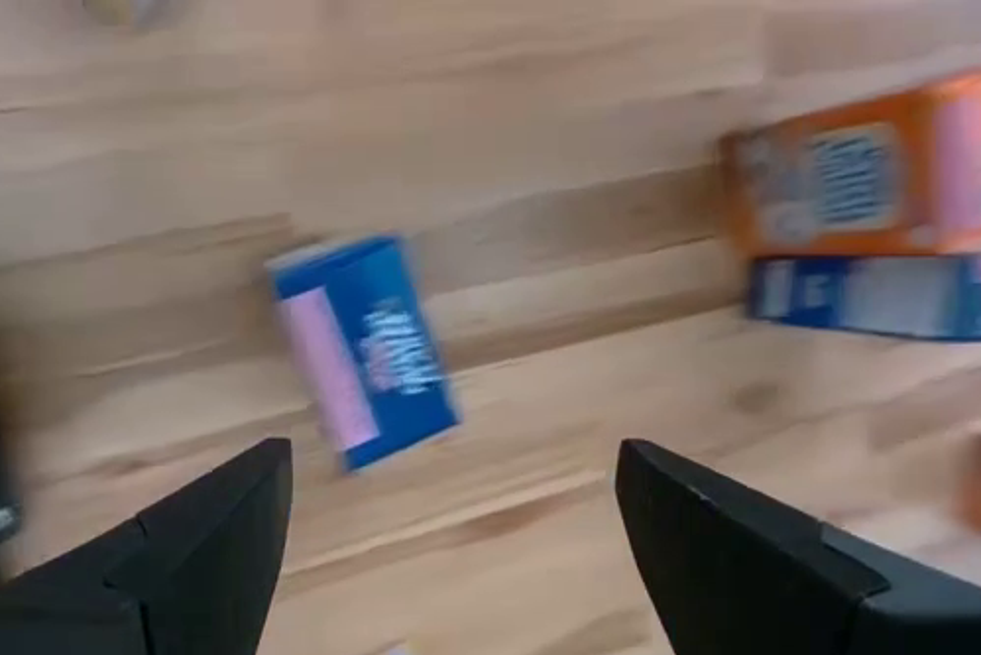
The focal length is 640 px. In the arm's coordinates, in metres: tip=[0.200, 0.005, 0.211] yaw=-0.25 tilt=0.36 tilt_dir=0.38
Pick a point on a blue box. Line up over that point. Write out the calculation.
Blue box: pixel (358, 333)
Going straight down, the gripper lands at: (341, 374)
Gap right in the image ≈ 0.006 m
Gap up in the image ≈ 0.014 m
Image right, in the arm's axes = (cos(yaw), sin(yaw)) = (cos(-0.25), sin(-0.25)) = (0.969, -0.247)
Image up, in the arm's axes = (-sin(yaw), cos(yaw)) = (0.247, 0.969)
Move = gap right × image right + gap up × image up = 0.006 × (0.969, -0.247) + 0.014 × (0.247, 0.969) = (0.009, 0.012) m
Target = tip + move = (0.200, 0.005) + (0.009, 0.012) = (0.209, 0.017) m
Length of the move = √(0.009² + 0.012²) = 0.015 m
Lined up to begin with (within 0.02 m)? 0.015 < 0.02, so yes
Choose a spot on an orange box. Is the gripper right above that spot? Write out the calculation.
Orange box: pixel (875, 178)
Going straight down, the gripper lands at: (341, 374)
Gap right in the image ≈ 0.260 m
Gap up in the image ≈ 0.076 m
Image right, in the arm's axes = (cos(yaw), sin(yaw)) = (cos(-0.25), sin(-0.25)) = (0.969, -0.247)
Image up, in the arm's axes = (-sin(yaw), cos(yaw)) = (0.247, 0.969)
Move = gap right × image right + gap up × image up = 0.260 × (0.969, -0.247) + 0.076 × (0.247, 0.969) = (0.271, 0.009) m
Target = tip + move = (0.200, 0.005) + (0.271, 0.009) = (0.471, 0.014) m
Length of the move = √(0.271² + 0.009²) = 0.271 m
Lined up (within 0.02 m)? 0.271 ≥ 0.02, so no
